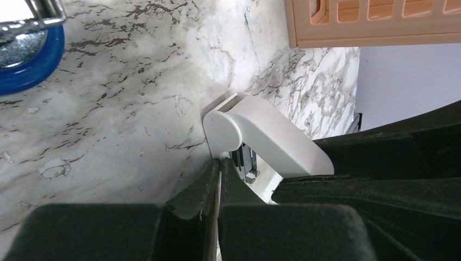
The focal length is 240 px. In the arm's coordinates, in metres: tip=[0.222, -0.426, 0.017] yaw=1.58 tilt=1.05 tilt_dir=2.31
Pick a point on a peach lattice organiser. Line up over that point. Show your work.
Peach lattice organiser: at (349, 23)
Spot straight below the gripper: (221, 163)
Gap right in the image ≈ 0.096 m
Gap up in the image ≈ 0.092 m
Image right, in the arm's axes = (cos(yaw), sin(yaw)) = (cos(1.58), sin(1.58)) = (-0.009, 1.000)
Image up, in the arm's axes = (-sin(yaw), cos(yaw)) = (-1.000, -0.009)
Move = gap right × image right + gap up × image up = 0.096 × (-0.009, 1.000) + 0.092 × (-1.000, -0.009) = (-0.093, 0.095) m
Target = tip + move = (0.222, -0.426) + (-0.093, 0.095) = (0.129, -0.331) m
Length of the move = √((-0.093)² + 0.095²) = 0.133 m
Already lined up (within 0.02 m)? 0.133 ≥ 0.02, so no
